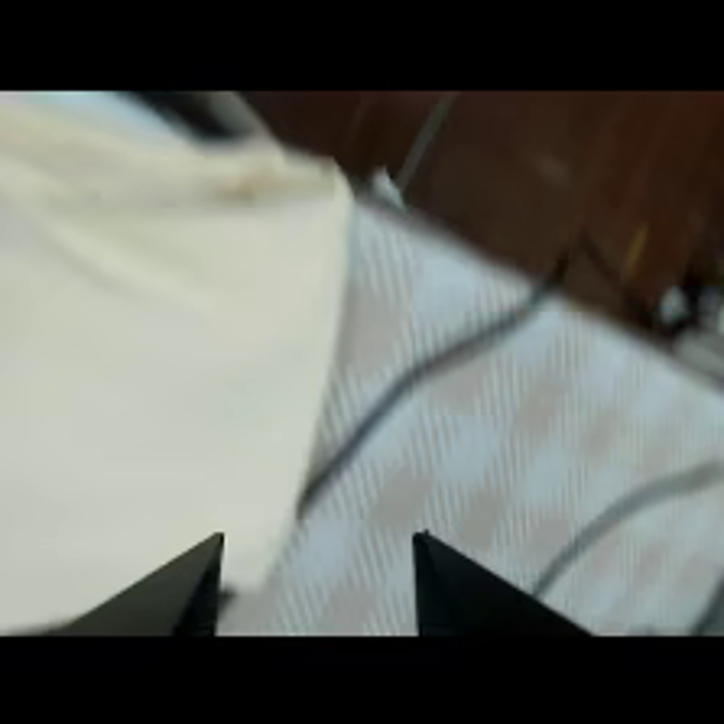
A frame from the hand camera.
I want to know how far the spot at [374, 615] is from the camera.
Somewhere near 44.7 centimeters.
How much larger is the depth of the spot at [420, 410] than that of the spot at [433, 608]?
My estimate is 24.0 centimeters.
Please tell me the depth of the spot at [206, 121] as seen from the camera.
29.1 centimeters, roughly.
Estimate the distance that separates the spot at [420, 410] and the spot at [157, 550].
The distance is about 15.9 centimeters.
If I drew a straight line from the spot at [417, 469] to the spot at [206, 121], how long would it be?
About 22.6 centimeters apart.
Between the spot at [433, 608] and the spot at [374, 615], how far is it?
It comes to 29.1 centimeters.
